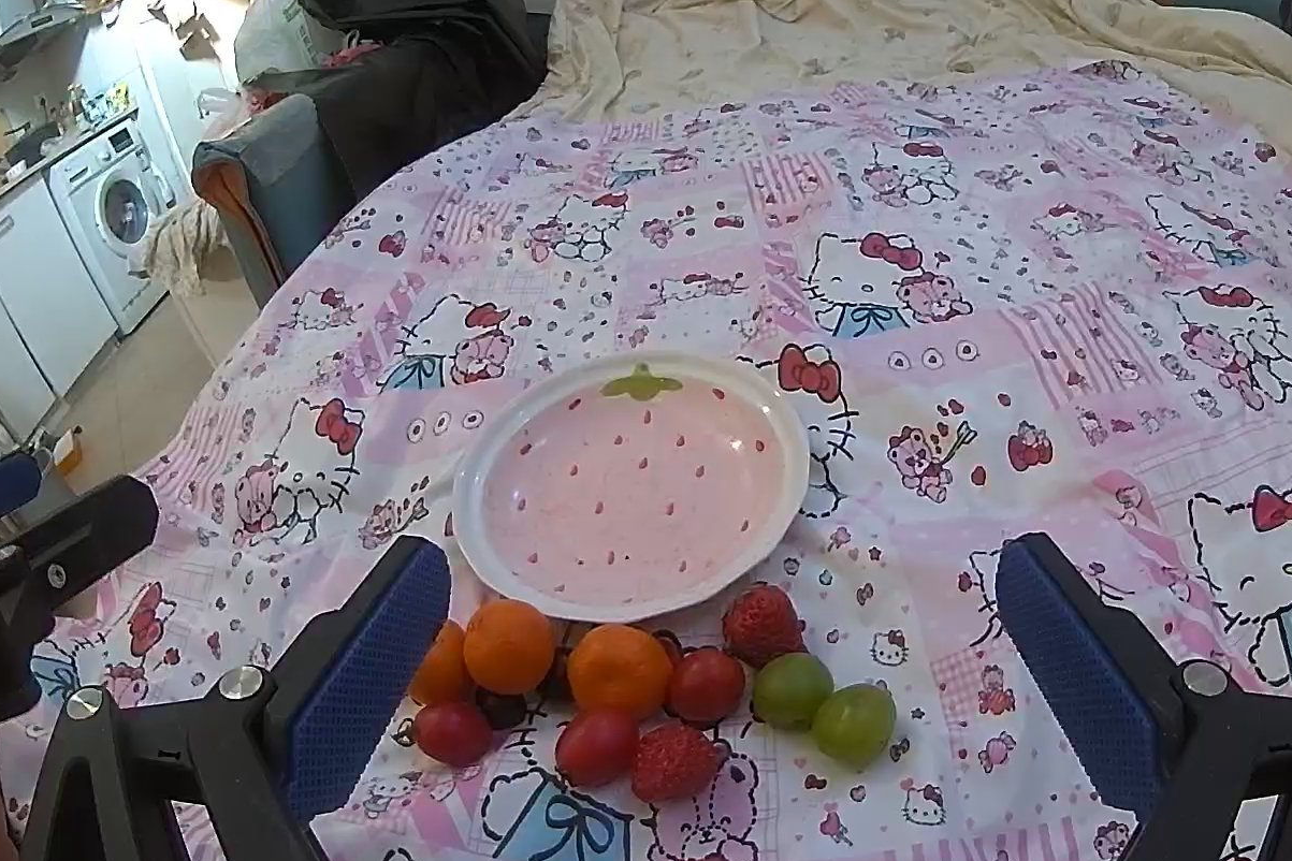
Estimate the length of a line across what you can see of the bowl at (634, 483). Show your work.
Actual size ~ 19.7 cm
Opposite edges: (453, 524), (808, 450)
Size in pixels = sqrt((808 - 453)**2 + (524 - 450)**2) = 363 px
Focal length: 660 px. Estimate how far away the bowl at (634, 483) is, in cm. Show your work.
Distance from the camera = focal length * actual size / size in pixels = 660 * 19.7 / 363 = 35.8 cm
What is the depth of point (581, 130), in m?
0.919
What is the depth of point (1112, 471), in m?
0.302
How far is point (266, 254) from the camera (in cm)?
55.8
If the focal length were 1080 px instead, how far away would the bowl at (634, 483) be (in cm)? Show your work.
Distance from the camera = focal length * actual size / size in pixels = 1080 * 19.7 / 363 = 58.6 cm
